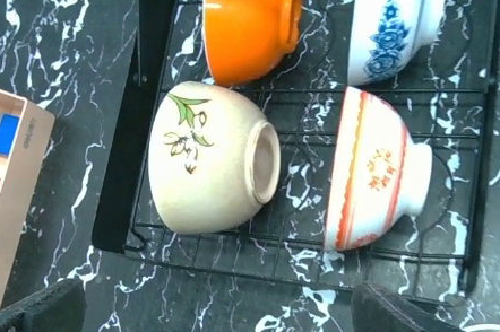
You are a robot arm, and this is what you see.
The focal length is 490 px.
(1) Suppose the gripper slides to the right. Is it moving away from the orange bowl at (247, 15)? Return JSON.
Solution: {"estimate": false}
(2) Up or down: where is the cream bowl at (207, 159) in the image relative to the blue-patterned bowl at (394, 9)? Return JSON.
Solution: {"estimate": "down"}
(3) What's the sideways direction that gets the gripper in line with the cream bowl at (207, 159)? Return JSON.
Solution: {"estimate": "left"}
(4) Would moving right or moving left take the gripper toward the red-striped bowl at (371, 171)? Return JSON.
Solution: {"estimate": "right"}
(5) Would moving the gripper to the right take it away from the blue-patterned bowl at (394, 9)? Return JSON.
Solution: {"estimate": false}
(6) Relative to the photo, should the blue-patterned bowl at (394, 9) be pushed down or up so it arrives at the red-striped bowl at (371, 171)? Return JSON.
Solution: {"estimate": "down"}
